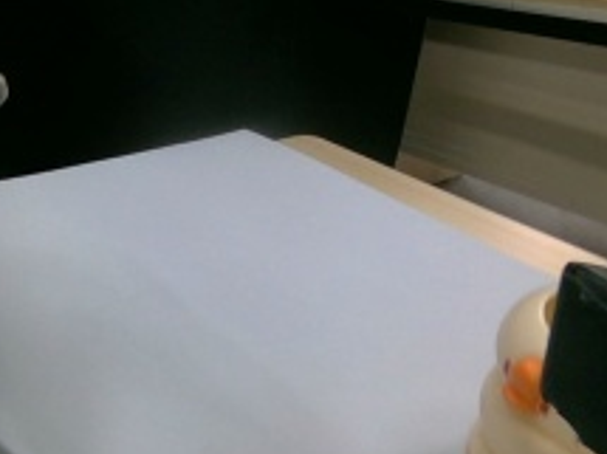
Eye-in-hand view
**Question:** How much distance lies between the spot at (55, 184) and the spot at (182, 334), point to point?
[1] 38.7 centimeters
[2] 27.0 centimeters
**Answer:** 2

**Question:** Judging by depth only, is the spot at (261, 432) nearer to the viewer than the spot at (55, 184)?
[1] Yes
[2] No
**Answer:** 1

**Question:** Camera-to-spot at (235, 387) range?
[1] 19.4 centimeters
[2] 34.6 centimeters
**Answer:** 2

